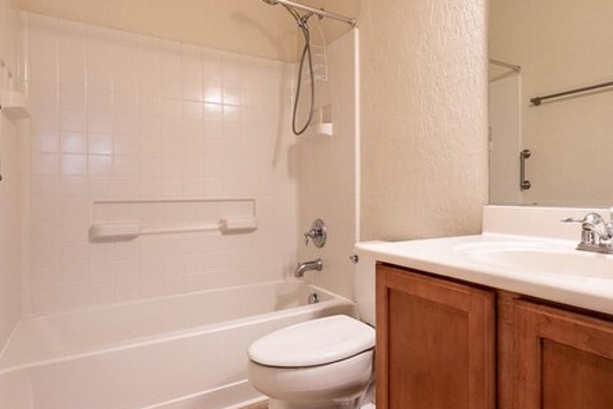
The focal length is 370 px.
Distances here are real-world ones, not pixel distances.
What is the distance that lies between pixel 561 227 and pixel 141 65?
2.08m

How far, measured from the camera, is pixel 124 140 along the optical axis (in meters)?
2.07

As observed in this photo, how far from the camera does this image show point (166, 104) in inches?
84.4

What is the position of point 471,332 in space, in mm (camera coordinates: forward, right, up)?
(676, 314, -241)

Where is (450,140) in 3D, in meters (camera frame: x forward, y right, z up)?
(1.31, 0.54, 0.24)

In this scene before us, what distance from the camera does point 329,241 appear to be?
2.07 meters

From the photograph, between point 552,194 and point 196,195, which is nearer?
point 552,194

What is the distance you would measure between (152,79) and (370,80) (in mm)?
1180

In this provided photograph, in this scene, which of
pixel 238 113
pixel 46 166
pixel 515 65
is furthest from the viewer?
pixel 238 113

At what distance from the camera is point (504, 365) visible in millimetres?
617

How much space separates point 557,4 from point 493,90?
0.97ft

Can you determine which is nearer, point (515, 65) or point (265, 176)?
point (515, 65)

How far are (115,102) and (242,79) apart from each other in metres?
0.68

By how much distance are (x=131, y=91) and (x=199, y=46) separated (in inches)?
17.6

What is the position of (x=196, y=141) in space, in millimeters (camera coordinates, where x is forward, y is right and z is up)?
(2212, -598, 358)

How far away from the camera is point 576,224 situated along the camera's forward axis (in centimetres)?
92

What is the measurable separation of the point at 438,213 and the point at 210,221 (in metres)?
1.37

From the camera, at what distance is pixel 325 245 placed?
82.7 inches

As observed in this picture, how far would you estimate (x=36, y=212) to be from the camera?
192 cm

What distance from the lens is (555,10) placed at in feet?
3.32

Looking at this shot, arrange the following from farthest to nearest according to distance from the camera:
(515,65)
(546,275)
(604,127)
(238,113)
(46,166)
(238,113), (46,166), (515,65), (604,127), (546,275)

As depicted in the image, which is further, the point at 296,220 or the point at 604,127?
the point at 296,220

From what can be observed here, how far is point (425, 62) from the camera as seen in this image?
139 centimetres
